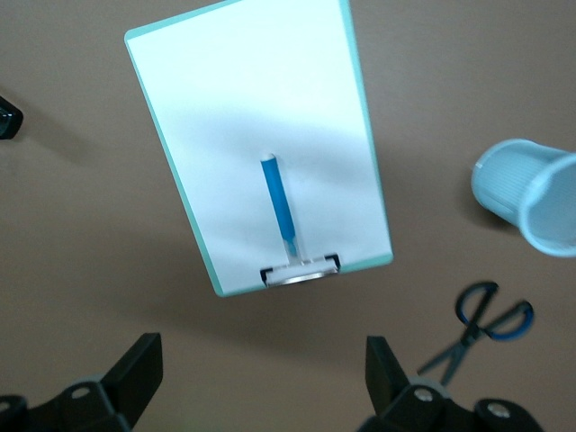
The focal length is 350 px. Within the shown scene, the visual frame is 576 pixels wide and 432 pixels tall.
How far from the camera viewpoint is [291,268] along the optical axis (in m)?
0.418

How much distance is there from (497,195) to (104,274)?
1.491 feet

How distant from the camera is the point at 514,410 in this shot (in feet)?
0.310

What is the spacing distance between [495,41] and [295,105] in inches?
7.96

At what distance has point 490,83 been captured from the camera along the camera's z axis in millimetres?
346

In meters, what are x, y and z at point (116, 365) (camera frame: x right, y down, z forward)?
(-0.061, 0.052, 0.121)

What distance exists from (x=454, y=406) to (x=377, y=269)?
0.316 m

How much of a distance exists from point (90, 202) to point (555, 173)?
506mm

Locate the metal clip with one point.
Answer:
(301, 270)

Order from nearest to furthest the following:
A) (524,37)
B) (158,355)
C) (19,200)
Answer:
(158,355) < (524,37) < (19,200)

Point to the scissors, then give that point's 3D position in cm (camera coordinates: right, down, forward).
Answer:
(470, 336), at (22.8, 15.0, 43.7)

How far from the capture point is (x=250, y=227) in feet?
1.332

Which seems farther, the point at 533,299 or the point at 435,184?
the point at 533,299

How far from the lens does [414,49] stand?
0.339m

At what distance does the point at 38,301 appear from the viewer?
1.493 ft

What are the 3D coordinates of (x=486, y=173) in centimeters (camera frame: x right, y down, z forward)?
(19.9, -4.5, 35.0)

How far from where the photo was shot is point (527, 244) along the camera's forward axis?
39.8 centimetres

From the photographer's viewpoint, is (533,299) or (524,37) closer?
(524,37)

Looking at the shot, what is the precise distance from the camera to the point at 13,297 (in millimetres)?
455
